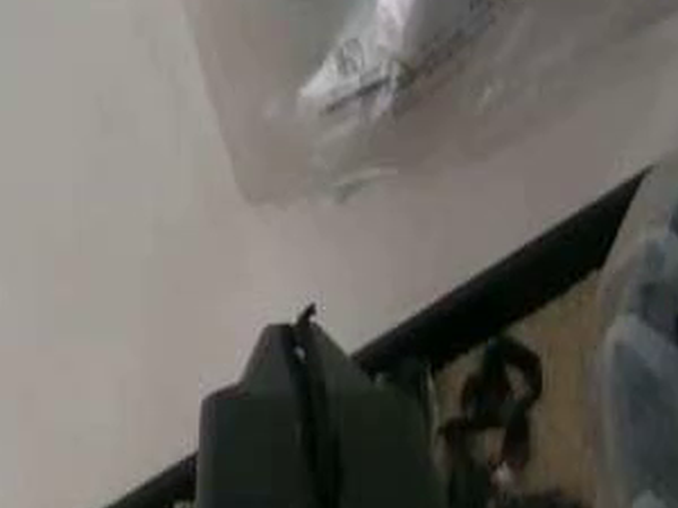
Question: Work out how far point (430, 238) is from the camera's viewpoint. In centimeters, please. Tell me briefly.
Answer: Relative to the camera, point (430, 238) sits at a depth of 57.0 cm.

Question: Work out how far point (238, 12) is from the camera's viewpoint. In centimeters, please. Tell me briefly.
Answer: Relative to the camera, point (238, 12) sits at a depth of 40.5 cm.

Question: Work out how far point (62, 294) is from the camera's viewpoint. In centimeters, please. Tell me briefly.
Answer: Relative to the camera, point (62, 294) sits at a depth of 48.0 cm.

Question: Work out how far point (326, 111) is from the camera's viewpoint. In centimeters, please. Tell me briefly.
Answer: Relative to the camera, point (326, 111) sits at a depth of 44.0 cm.

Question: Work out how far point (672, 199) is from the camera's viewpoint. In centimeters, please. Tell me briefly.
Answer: Relative to the camera, point (672, 199) sits at a depth of 29.7 cm.

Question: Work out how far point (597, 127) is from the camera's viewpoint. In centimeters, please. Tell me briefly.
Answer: Relative to the camera, point (597, 127) sits at a depth of 58.0 cm.

